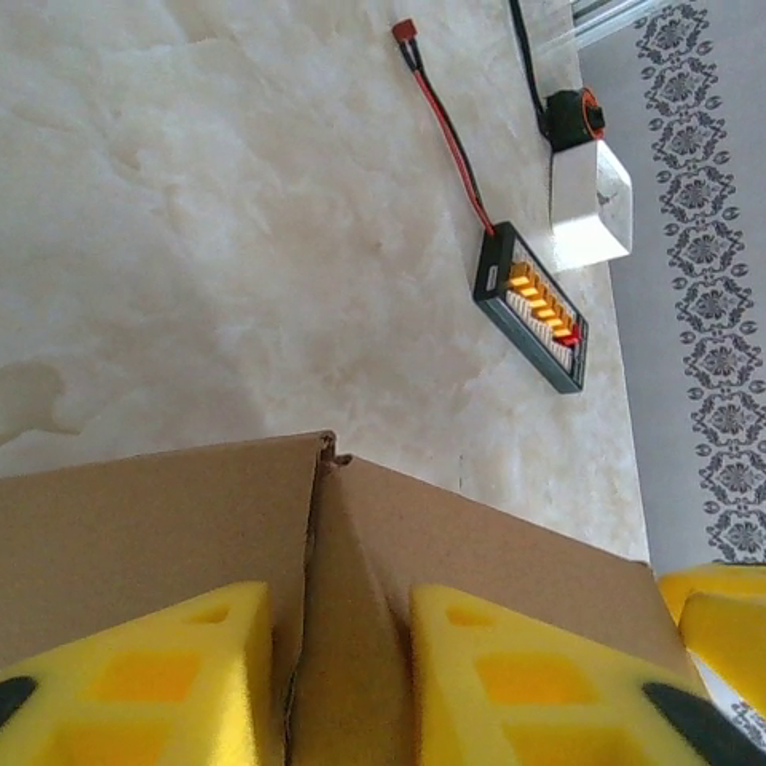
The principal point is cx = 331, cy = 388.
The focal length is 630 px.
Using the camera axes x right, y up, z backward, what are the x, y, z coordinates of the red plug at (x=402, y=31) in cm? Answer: (4.6, 22.8, -39.8)
